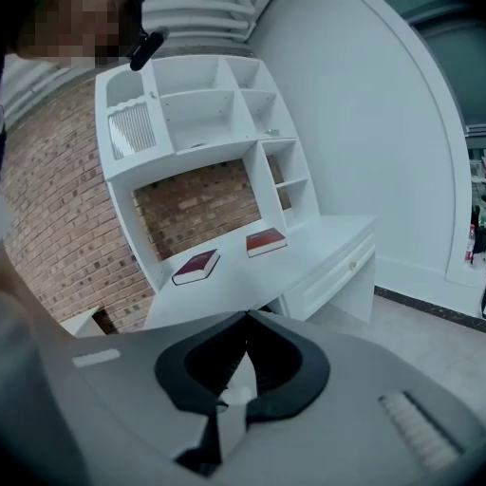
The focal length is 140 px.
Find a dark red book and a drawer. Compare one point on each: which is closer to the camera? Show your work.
Dark red book: at (268, 240), depth ≈ 61.8 cm
Drawer: at (304, 299), depth ≈ 37.5 cm
Comparison: 37.5 < 61.8
Closer to the camera: drawer
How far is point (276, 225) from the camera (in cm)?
81.8
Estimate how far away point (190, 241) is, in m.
0.861
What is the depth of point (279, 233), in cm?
65.5
